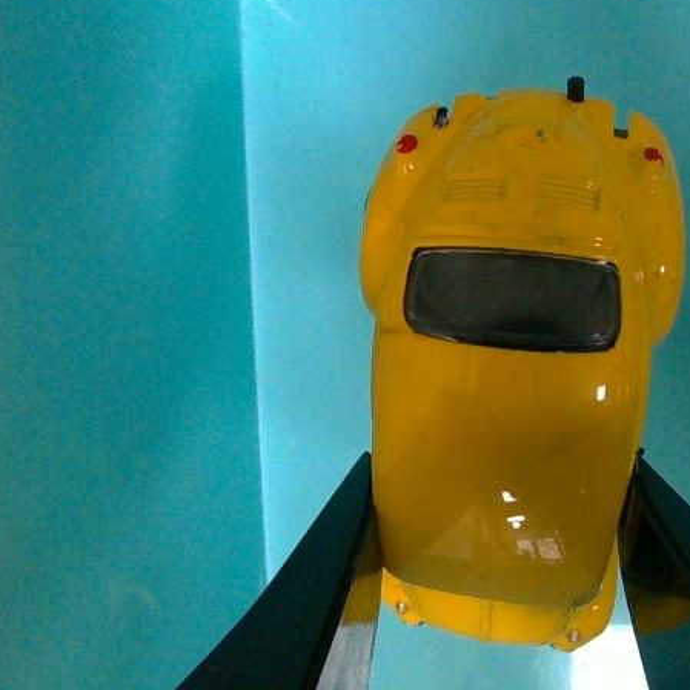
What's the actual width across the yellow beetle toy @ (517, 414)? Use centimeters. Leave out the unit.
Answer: 3.5
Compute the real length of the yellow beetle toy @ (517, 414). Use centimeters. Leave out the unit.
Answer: 8.3
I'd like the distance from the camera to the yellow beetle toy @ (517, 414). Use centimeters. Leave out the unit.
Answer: 7.3
